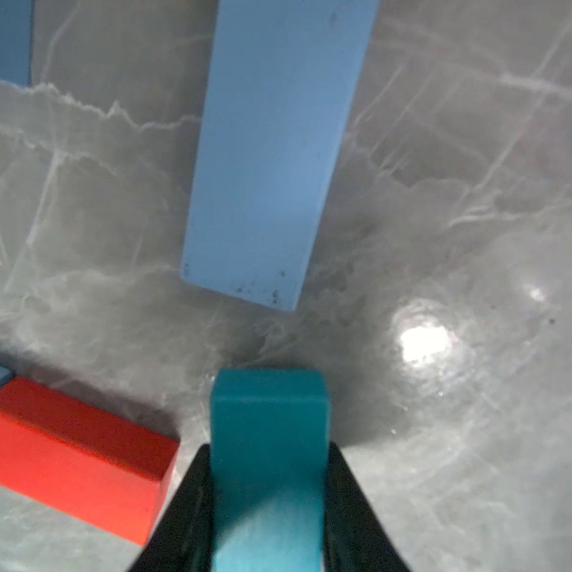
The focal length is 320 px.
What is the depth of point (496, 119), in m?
0.070
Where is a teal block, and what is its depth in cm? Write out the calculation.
Location: (268, 406)
Edges: (212, 470), (325, 470)
Size in the image = 325 - 212 = 113 px
Actual size ≈ 2.8 cm
Distance from the camera = focal length × actual size / size in the image = 320 × 2.8 / 113 = 7.9 cm
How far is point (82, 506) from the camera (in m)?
0.103
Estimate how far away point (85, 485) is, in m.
0.100
